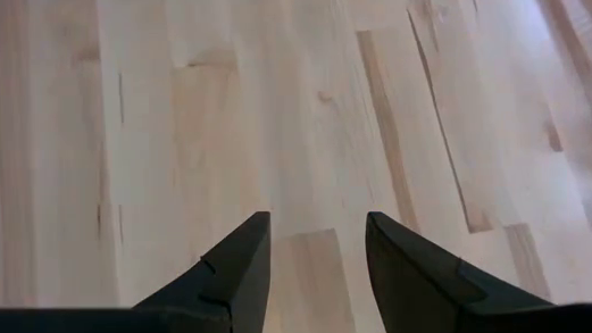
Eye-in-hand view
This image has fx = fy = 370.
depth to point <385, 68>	264 mm
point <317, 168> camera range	241 mm
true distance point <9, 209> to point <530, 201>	330 mm
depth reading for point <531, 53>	280 mm
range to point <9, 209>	215 mm
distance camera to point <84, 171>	225 mm
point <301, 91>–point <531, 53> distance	179 mm
